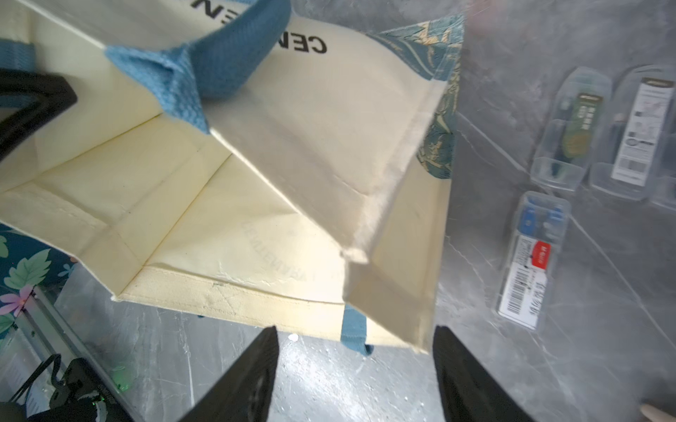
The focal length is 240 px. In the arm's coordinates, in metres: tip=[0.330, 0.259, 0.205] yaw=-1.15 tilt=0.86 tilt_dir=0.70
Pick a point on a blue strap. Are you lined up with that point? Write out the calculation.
Blue strap: pixel (205, 68)
Spot straight below the gripper: (399, 314)
Gap right in the image ≈ -0.036 m
Gap up in the image ≈ 0.088 m
Image right, in the arm's axes = (cos(yaw), sin(yaw)) = (cos(-1.15), sin(-1.15)) = (0.408, -0.913)
Image up, in the arm's axes = (-sin(yaw), cos(yaw)) = (0.913, 0.408)
Move = gap right · image right + gap up · image up = -0.036 · (0.408, -0.913) + 0.088 · (0.913, 0.408) = (0.066, 0.069) m
Goal = tip + move = (0.330, 0.259) + (0.066, 0.069) = (0.396, 0.328) m
Distance to move = √(0.066² + 0.069²) = 0.095 m
Lined up (within 0.02 m)? 0.095 ≥ 0.02, so no
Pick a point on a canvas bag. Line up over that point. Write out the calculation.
Canvas bag: pixel (151, 182)
Spot straight below the gripper: (399, 314)
Gap right in the image ≈ -0.211 m
Gap up in the image ≈ 0.112 m
Image right, in the arm's axes = (cos(yaw), sin(yaw)) = (cos(-1.15), sin(-1.15)) = (0.408, -0.913)
Image up, in the arm's axes = (-sin(yaw), cos(yaw)) = (0.913, 0.408)
Move = gap right · image right + gap up · image up = -0.211 · (0.408, -0.913) + 0.112 · (0.913, 0.408) = (0.016, 0.238) m
Goal = tip + move = (0.330, 0.259) + (0.016, 0.238) = (0.346, 0.497) m
Distance to move = √(0.016² + 0.238²) = 0.239 m
Lined up before the move (within 0.02 m)? 0.239 ≥ 0.02, so no
